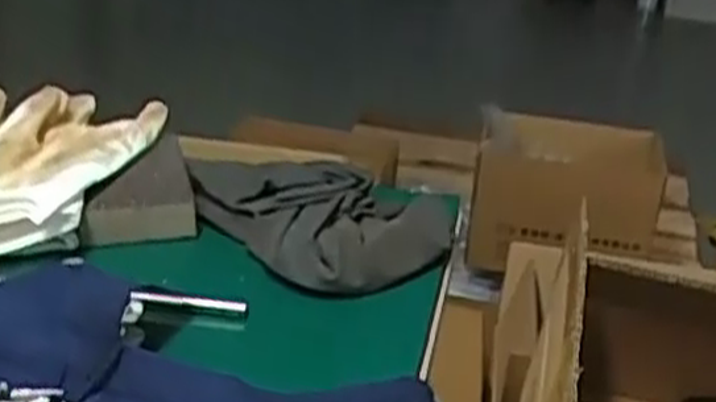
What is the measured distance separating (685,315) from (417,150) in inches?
64.11

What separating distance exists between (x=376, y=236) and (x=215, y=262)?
99 millimetres

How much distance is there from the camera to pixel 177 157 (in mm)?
653

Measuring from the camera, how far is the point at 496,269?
1512mm

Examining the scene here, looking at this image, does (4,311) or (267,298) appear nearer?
(4,311)

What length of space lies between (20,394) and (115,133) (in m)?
0.242

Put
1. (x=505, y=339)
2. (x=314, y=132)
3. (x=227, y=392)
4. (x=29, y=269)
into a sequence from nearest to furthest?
(x=227, y=392)
(x=29, y=269)
(x=505, y=339)
(x=314, y=132)

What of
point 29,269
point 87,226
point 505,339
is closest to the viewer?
point 29,269

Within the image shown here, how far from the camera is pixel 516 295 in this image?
102.9 centimetres

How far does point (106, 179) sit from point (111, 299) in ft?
0.472

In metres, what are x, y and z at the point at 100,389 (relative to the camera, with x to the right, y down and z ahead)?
(-0.116, 0.085, 0.450)

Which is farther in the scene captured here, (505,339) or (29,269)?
(505,339)

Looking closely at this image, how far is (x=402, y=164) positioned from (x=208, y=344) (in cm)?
183.9

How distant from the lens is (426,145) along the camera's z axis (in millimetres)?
2379

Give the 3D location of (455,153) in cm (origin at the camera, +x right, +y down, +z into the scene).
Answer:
(23.2, -11.3, 237.3)

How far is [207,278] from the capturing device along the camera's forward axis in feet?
1.910

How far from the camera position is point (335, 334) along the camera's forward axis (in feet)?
1.823

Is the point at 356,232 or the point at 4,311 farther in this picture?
the point at 356,232

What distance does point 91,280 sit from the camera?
0.506 metres

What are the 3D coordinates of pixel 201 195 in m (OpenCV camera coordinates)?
(-0.099, -0.003, 0.631)

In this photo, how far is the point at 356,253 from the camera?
0.569m

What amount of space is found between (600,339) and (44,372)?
455 mm

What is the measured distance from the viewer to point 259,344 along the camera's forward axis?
1.795 feet
